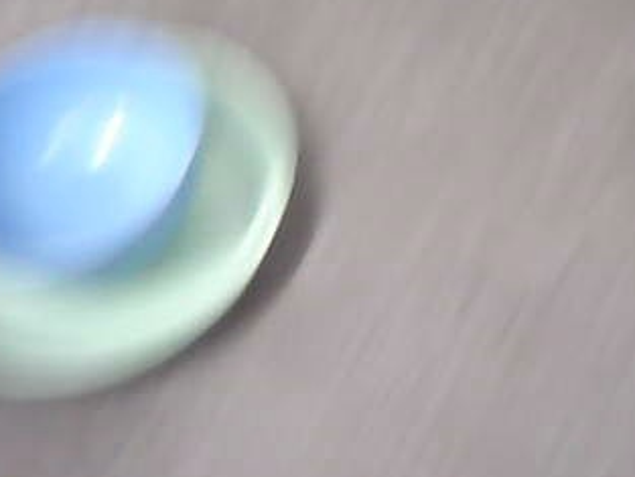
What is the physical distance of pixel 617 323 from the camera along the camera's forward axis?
16.85 inches

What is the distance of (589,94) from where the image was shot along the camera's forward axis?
514 mm

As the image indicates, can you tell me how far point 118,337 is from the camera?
44.9cm

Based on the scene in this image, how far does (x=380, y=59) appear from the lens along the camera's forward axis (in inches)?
21.66

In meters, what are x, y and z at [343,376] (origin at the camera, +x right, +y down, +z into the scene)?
(0.012, 0.066, 0.431)

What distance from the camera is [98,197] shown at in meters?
0.504

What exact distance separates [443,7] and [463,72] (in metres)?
0.056

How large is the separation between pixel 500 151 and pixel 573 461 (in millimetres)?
182

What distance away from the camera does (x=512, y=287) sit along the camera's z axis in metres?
0.447

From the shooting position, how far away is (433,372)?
42.6 centimetres

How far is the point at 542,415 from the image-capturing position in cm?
40.7

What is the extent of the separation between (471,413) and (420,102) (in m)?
0.195

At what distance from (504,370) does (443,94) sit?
180 millimetres

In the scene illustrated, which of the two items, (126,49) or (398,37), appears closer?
(126,49)

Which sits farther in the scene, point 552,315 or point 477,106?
point 477,106

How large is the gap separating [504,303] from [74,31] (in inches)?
13.07

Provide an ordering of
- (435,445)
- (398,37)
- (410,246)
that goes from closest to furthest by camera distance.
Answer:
(435,445) < (410,246) < (398,37)

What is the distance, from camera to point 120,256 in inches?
17.21

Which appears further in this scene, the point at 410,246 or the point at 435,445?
the point at 410,246

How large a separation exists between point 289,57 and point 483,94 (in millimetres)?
120

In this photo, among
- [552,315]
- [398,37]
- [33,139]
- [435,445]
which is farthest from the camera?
[398,37]

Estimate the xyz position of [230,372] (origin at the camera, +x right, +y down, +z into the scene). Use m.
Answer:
(-0.042, 0.065, 0.441)

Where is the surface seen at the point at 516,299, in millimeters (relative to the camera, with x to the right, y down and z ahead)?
(98, 30, 443)
